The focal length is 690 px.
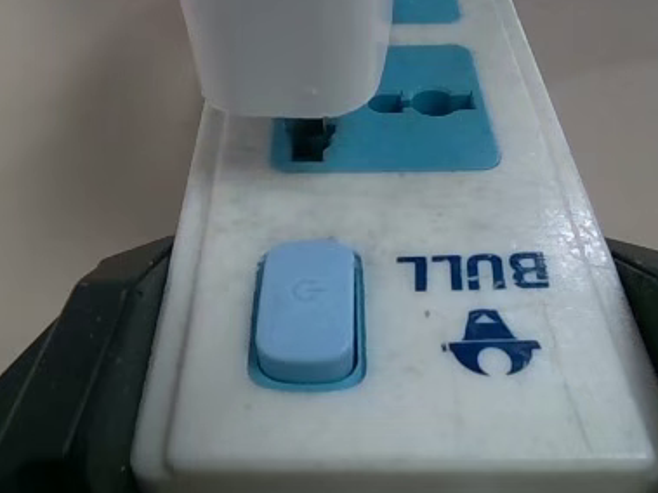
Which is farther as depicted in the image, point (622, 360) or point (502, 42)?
point (502, 42)

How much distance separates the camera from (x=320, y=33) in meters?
0.079

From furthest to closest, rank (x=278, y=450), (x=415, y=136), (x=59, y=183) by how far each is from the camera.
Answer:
(x=59, y=183) > (x=415, y=136) > (x=278, y=450)

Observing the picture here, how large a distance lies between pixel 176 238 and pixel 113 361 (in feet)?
0.080

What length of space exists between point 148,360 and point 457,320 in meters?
0.036

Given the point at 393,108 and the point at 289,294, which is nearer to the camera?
the point at 289,294

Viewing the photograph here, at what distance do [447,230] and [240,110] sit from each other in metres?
0.031

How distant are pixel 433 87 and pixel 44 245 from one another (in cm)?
7.5

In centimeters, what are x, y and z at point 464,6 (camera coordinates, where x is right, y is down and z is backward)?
(2.6, -4.7, -13.1)

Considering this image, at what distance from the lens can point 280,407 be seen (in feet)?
0.240

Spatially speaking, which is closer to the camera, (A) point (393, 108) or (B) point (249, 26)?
(B) point (249, 26)

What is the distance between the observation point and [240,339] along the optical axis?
78 mm

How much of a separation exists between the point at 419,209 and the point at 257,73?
2.8cm

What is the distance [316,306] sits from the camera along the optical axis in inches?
3.06

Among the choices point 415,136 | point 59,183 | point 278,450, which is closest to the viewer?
point 278,450

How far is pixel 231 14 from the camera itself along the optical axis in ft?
0.251

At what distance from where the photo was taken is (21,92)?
157 millimetres

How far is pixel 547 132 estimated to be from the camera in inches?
4.12

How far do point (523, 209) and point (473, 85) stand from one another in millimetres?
29

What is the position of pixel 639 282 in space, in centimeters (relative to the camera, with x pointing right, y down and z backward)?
(3.7, 0.4, -8.2)

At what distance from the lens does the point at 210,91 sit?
0.290ft

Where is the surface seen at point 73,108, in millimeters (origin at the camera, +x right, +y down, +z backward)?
(-58, -31, -153)

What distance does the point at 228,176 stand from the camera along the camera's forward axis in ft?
0.320
